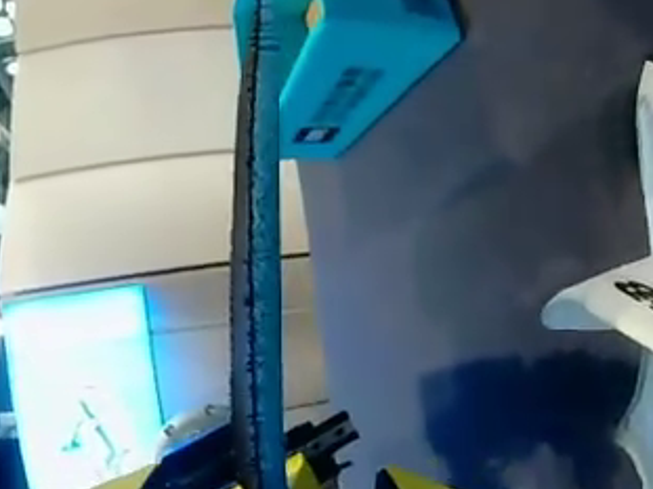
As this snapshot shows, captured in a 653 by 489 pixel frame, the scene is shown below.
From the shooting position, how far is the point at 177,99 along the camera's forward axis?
2157mm

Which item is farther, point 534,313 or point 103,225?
point 103,225

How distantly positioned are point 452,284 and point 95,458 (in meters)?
1.668

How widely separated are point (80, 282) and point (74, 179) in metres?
0.573

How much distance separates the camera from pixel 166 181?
80.08 inches

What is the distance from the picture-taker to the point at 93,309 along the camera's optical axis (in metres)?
1.584

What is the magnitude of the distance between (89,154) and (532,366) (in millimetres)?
2197

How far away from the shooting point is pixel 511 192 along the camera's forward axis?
35.9 cm

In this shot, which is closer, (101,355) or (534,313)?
(534,313)

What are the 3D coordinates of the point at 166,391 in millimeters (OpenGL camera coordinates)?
(-688, -630, -1750)

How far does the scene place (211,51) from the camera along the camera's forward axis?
226.2cm

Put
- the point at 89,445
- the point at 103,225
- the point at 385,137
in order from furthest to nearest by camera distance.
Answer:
the point at 103,225
the point at 89,445
the point at 385,137

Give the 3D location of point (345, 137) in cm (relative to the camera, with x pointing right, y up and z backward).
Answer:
(2.9, 15.3, -62.1)

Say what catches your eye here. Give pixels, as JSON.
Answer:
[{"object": "insole", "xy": [253, 257]}]

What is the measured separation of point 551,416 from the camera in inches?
12.57

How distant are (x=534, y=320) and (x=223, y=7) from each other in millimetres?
2510

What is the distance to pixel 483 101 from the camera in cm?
37.5

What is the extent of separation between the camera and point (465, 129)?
408 millimetres
